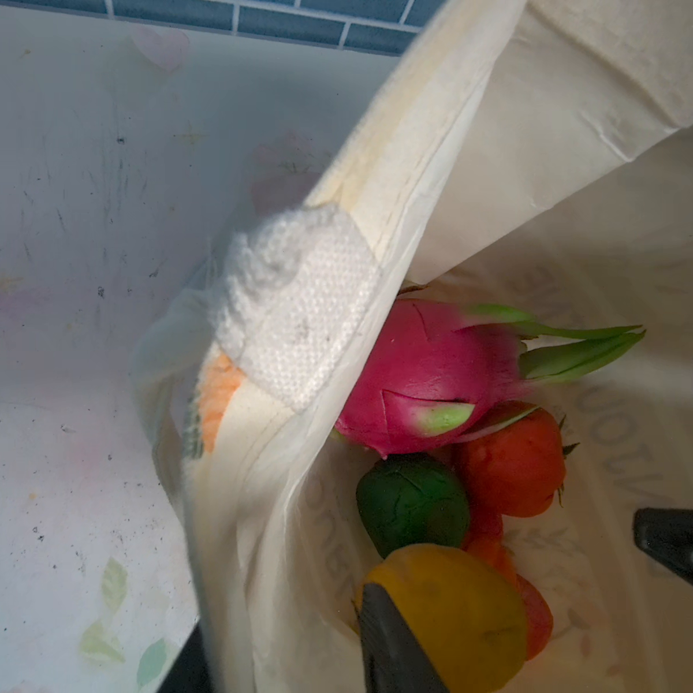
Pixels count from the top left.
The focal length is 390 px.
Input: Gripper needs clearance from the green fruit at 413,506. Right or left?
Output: left
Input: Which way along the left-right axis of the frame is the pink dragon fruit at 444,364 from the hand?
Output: right
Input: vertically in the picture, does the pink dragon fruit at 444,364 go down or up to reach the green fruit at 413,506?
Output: down
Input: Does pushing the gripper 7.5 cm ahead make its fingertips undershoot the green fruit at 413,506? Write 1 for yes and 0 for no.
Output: 1
